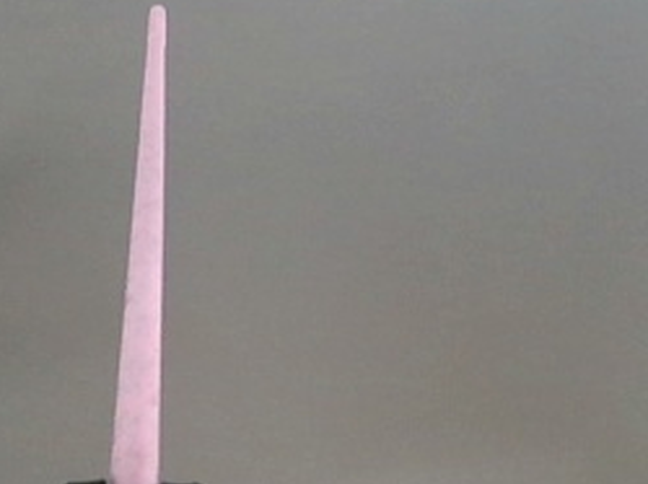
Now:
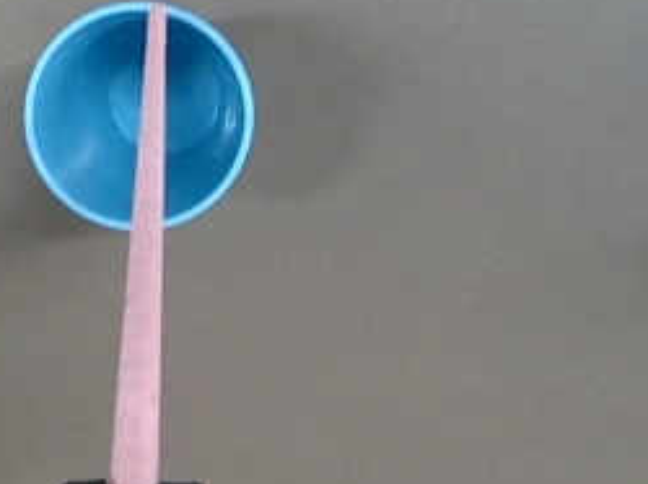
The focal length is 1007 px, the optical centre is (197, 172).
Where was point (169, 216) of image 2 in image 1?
out of view
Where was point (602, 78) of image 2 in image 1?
[53, 130]
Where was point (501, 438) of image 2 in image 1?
out of view
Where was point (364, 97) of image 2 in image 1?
out of view
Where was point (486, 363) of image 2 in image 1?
out of view
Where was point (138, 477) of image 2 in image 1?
on the gripper
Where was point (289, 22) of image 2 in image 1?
out of view
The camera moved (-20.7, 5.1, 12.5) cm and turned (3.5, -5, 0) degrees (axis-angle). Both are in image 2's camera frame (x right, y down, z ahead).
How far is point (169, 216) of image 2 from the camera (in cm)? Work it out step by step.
Same point in image 1: out of view, so can't triangulate
Depth ≈ 36.0 cm
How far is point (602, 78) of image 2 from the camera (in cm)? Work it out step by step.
Same point in image 1: (53, 130)
Lens distortion: small
With the camera's turn undone = (53, 130) rotated by (-3.5, 5, 0) degrees = (142, 192)
Disparity in x = 142 - 602 = -460 px
Pixels from centre = 142 - 197 = -55 px
Depth = (focal length × move right - pixels from centre × move ahead) / disparity = (1007 × (-20.7) - (-55) × 12.5) / (-460) = (-20844.9 - (-687.5)) / (-460) = -20157.4 / (-460) = 43.8 cm
